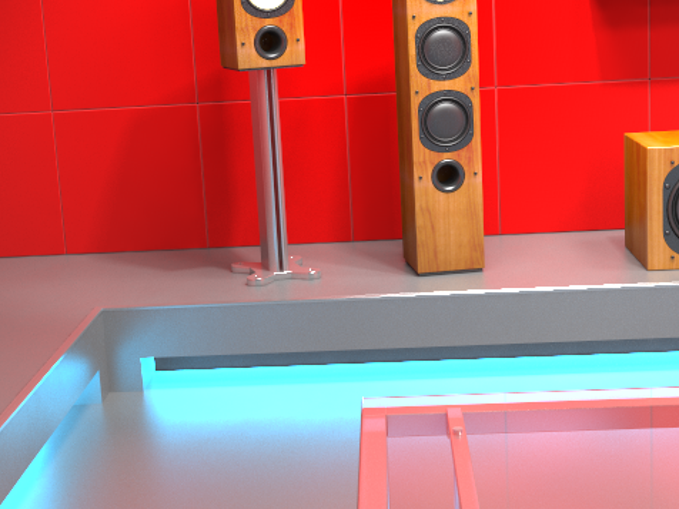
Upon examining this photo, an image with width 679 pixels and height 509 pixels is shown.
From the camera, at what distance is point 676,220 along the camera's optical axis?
3.67 meters

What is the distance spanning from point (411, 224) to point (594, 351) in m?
0.66

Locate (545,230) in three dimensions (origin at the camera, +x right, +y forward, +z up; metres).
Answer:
(0.70, 4.30, 0.08)

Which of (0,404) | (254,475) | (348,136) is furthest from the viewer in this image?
(348,136)

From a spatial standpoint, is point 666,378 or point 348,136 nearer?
point 666,378

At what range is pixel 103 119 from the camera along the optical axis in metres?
4.27

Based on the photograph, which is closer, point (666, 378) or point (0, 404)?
point (0, 404)

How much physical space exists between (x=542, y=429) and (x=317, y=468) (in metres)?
1.83

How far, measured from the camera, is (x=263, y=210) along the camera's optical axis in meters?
3.84

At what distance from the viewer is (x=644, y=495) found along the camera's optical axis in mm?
1057

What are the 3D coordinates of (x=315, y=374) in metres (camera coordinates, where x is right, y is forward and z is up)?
(-0.07, 3.72, -0.35)

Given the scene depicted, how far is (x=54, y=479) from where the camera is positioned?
300 centimetres

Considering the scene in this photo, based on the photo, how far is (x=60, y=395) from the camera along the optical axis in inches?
123

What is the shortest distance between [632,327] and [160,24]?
1.83 meters

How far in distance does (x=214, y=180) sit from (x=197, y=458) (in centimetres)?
143

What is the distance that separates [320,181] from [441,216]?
0.67 meters

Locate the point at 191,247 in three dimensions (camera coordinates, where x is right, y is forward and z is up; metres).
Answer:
(-0.51, 4.35, 0.02)

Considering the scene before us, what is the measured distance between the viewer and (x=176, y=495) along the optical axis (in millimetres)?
2874

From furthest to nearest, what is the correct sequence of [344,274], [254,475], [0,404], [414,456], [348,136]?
[348,136], [344,274], [254,475], [0,404], [414,456]

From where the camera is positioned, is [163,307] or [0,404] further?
[163,307]

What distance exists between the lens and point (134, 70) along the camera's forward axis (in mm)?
4232

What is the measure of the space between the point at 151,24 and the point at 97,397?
52.8 inches

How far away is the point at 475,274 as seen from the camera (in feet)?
12.4
